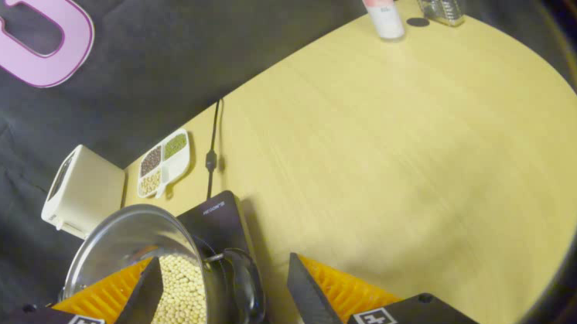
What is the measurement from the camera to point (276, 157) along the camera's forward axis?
37.6cm

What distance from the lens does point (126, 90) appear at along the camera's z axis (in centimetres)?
42.3

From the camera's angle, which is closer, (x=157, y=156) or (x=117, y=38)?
(x=117, y=38)

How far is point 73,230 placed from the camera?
1.144 ft

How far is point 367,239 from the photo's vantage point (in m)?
0.250

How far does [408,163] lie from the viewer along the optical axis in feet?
0.914

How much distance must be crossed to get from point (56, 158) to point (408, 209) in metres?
0.711

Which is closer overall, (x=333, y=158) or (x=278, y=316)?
(x=278, y=316)

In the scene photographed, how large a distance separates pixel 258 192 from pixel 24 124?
1.843ft

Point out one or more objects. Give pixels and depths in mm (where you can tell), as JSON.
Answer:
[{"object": "cooktop", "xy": [220, 216], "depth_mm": 276}, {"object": "small glass holder", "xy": [440, 2]}, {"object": "black cable", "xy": [211, 154]}, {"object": "bottle", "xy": [378, 5], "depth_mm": 342}, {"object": "pot", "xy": [128, 247], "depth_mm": 264}]

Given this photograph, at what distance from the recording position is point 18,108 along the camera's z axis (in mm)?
282

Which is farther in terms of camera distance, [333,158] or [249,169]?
[249,169]

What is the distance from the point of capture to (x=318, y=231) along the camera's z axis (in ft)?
0.920

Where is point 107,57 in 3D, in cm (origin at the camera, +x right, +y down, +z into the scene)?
(-33.8, -24.1, 34.9)

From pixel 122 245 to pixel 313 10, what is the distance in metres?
0.624

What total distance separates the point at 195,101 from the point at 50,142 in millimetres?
381

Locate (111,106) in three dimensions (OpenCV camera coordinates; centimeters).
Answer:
(-38.0, -14.4, 43.1)

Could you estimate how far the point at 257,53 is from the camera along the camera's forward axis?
49.8 cm
